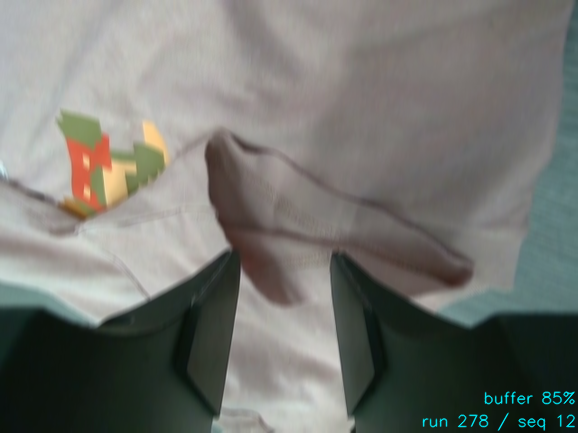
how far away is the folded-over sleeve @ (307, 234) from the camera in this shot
0.168m
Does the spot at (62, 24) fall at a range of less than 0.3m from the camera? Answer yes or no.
yes
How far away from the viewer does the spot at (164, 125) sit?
0.177m
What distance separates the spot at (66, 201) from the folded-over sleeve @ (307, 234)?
0.179m
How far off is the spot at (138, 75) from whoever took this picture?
0.169m
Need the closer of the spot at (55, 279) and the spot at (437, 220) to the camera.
the spot at (437, 220)
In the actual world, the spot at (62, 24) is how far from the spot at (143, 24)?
0.051m
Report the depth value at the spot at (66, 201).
0.241m
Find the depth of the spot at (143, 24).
0.156m
